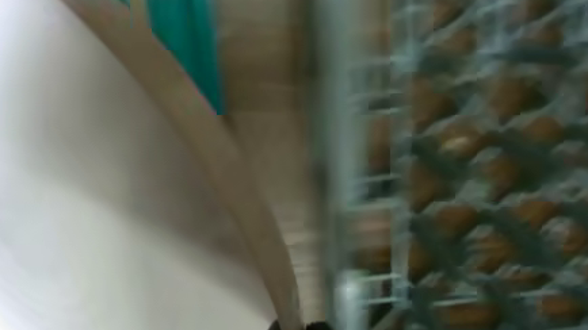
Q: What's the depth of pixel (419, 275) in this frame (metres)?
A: roughly 0.307 m
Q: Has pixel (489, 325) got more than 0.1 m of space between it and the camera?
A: yes
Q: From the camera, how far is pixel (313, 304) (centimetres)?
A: roughly 31.8 cm
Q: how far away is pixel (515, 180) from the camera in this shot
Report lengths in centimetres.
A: roughly 29.3 cm
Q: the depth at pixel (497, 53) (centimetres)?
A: roughly 26.8 cm
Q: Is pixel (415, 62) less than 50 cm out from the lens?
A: yes
